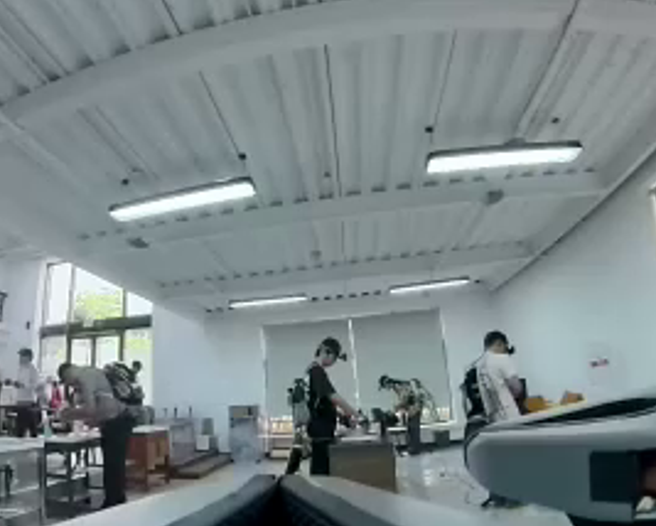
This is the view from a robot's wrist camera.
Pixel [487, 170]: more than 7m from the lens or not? No.
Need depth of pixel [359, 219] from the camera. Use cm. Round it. 399cm.
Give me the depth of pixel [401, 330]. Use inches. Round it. 205in.
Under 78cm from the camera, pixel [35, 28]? No.
